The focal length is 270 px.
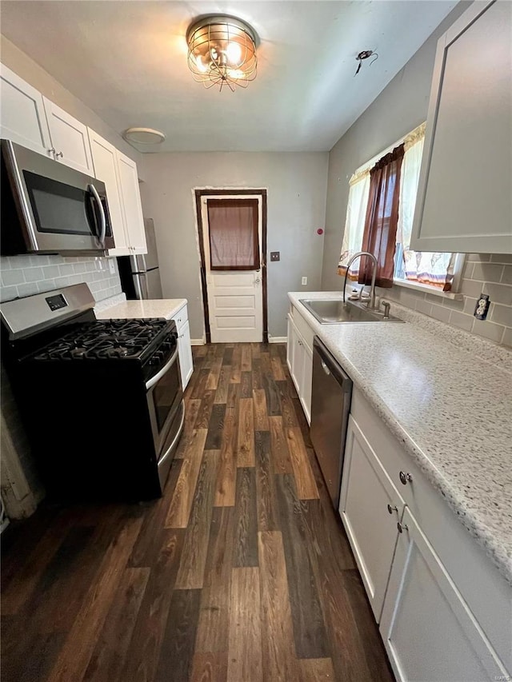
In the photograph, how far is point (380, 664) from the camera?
97 cm

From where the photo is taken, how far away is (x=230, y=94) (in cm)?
209

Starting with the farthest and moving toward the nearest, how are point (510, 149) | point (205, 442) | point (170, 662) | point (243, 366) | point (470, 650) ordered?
1. point (243, 366)
2. point (205, 442)
3. point (170, 662)
4. point (510, 149)
5. point (470, 650)

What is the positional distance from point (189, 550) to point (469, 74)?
88.4 inches

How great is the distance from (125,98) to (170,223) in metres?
1.49

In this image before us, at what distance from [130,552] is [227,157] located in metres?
3.92

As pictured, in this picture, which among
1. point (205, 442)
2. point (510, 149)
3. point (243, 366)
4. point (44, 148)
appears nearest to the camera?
point (510, 149)

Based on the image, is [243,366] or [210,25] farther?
[243,366]

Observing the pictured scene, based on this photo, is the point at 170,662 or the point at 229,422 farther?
the point at 229,422

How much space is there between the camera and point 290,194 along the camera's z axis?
3541mm

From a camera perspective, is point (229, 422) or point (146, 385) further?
point (229, 422)

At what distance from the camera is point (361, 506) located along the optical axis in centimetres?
112

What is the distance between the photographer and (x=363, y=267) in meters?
2.28

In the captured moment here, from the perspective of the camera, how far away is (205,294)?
390 centimetres

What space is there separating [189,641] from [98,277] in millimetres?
2366

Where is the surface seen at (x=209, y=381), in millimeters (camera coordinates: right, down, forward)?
(-516, 450, 2988)

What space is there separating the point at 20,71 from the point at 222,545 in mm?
2940

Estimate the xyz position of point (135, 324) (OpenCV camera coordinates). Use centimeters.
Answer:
(-84, -12, 190)

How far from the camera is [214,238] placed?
3684 mm

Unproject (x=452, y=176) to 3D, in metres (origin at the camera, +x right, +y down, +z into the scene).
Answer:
(0.72, -0.61, 1.00)

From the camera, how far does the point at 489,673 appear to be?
0.50m

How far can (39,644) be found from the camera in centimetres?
102

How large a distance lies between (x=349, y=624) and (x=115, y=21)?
3002 millimetres
